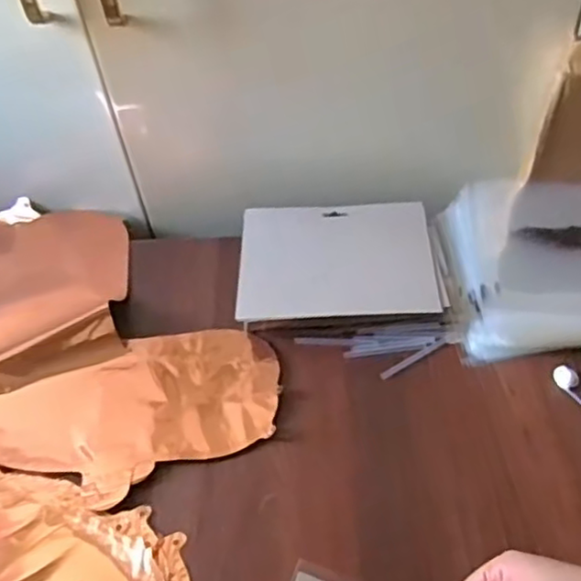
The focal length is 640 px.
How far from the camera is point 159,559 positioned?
1.553 ft

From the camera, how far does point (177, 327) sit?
66.2 centimetres

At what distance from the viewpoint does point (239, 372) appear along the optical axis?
1.986ft

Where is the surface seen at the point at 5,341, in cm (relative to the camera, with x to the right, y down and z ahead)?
(-27.7, 6.1, 67.3)

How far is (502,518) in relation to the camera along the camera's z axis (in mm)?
475

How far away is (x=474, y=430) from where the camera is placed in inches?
21.50

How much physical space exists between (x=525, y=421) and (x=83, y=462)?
388 millimetres

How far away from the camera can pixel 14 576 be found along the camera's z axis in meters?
0.482

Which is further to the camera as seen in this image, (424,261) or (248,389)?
(424,261)

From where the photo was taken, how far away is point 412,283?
25.26 inches

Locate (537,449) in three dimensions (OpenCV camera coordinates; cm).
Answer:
(21.6, 14.1, 52.0)

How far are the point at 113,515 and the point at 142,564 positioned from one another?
56mm

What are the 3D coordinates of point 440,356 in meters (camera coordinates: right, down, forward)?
(0.148, 0.069, 0.610)

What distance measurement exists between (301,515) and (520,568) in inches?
7.26

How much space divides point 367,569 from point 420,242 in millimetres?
350

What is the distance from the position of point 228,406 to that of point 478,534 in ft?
0.804

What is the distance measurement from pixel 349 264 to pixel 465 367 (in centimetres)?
16.1

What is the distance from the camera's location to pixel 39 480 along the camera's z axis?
0.540m

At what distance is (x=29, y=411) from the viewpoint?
59.8cm
